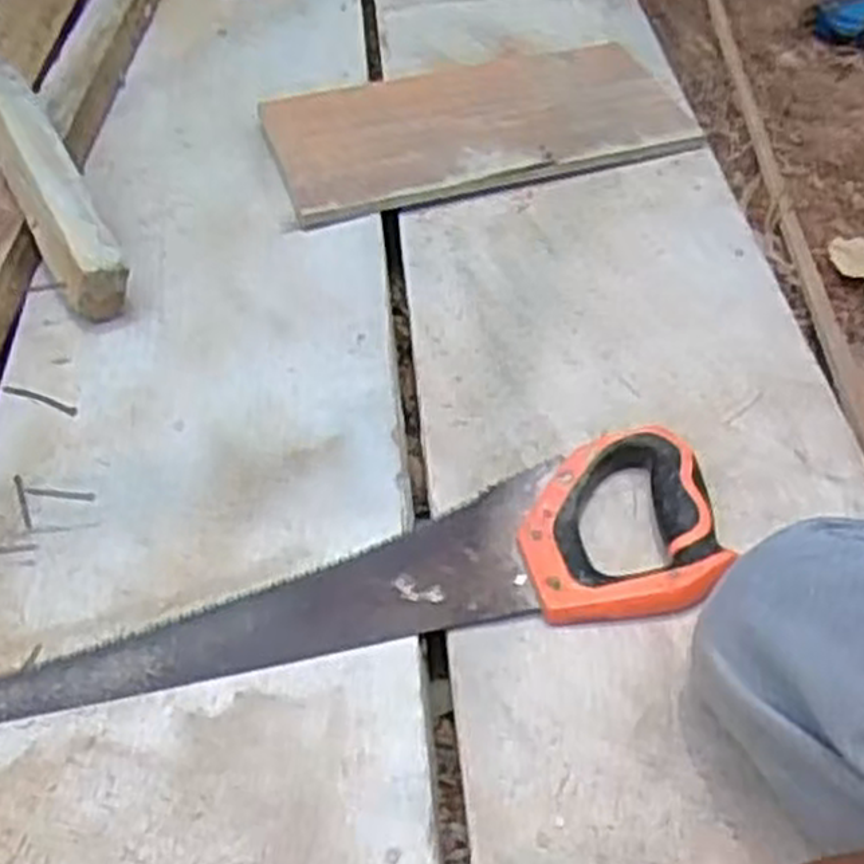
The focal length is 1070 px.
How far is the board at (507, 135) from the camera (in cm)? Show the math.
Edges: (277, 168), (670, 92)
Real size ≈ 38.5 cm
Size in the image = √((670 - 277)² + (168 - 92)²) = 400 px
Depth = focal length × real size / size in the image = 1070 × 38.5 / 400 = 103.0 cm
